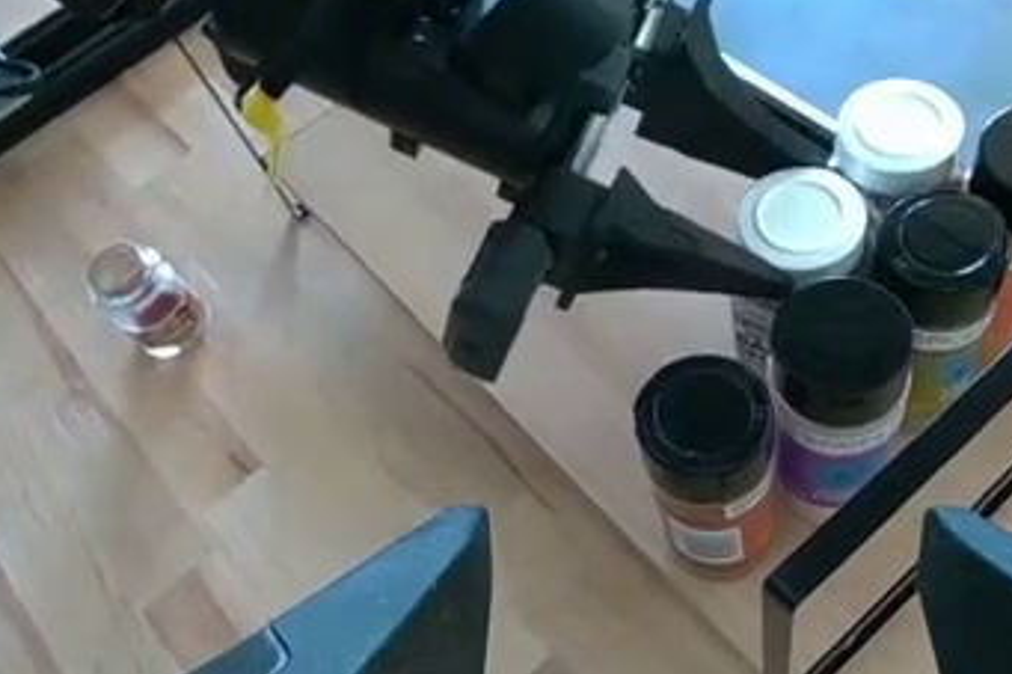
Input: the orange-labelled jar at pixel x=704, y=405 broader than 9 cm
a) No
b) Yes
Output: a)
Input: Measure the width of the white-lidded jar at pixel x=903, y=120 from the image.
a) 4.9 cm
b) 3.5 cm
Output: a)
